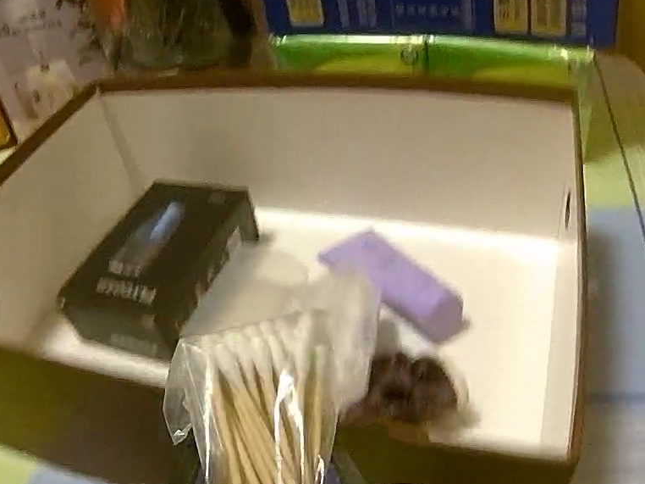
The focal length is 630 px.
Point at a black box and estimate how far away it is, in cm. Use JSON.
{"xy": [132, 295], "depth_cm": 37.2}
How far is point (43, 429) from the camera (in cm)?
30.7
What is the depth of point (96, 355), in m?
0.41
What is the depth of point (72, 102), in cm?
43.0
